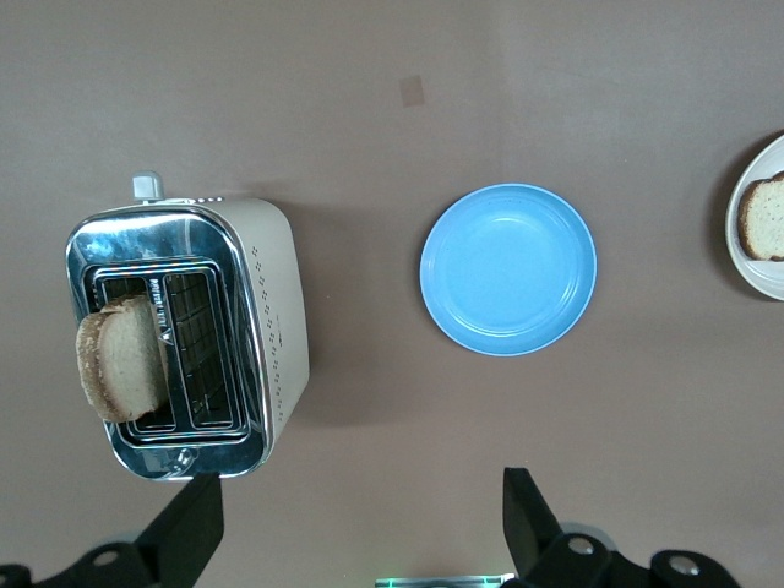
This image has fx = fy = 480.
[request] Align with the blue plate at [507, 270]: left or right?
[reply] Right.
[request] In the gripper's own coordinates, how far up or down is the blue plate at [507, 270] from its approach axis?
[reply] Up by 62 millimeters.
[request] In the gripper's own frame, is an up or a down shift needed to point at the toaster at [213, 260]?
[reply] Up.
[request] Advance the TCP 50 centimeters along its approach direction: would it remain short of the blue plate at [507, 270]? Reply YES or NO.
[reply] NO.
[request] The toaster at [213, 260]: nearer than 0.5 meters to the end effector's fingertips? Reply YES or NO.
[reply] YES.
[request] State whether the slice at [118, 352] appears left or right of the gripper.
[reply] Left.
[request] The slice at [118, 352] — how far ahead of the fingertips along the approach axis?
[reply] 211 millimeters.
